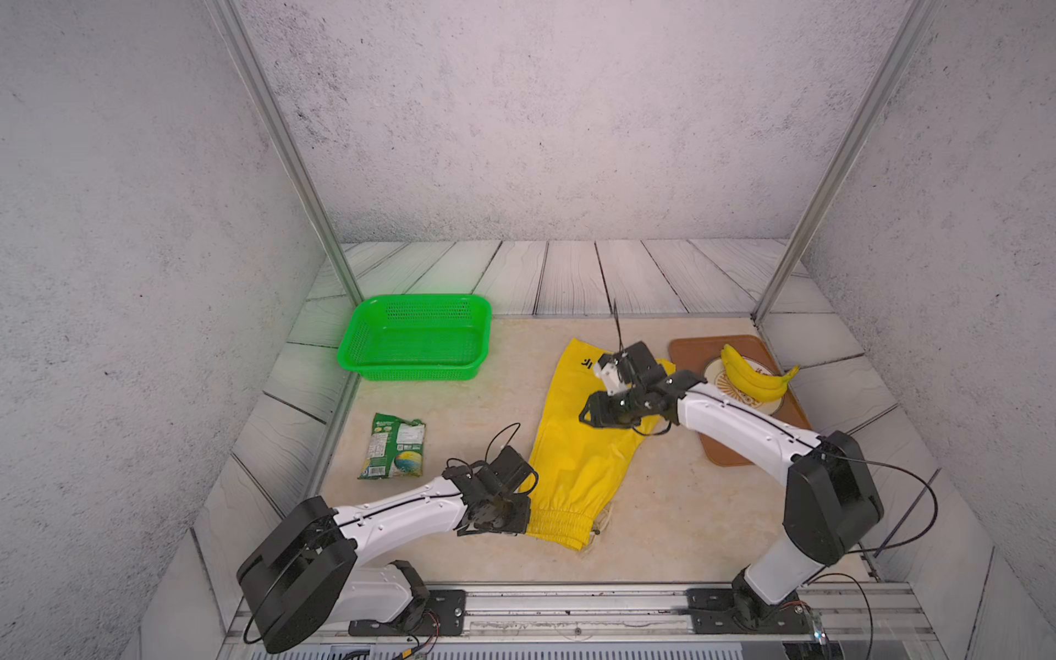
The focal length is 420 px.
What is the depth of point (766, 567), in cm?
59.9
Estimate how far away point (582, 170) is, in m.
0.940
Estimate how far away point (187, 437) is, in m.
0.635
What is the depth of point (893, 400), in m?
0.803
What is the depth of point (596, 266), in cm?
114.0
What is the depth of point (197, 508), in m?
0.657
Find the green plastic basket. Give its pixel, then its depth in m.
(385, 337), 1.180 m
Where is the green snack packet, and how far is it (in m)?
(396, 446), 0.936 m
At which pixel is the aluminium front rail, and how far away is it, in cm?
(551, 623), 73.5 cm
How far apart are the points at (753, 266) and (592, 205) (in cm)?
49.3
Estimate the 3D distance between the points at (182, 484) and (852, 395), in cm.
125.7
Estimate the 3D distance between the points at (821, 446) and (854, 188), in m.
0.709
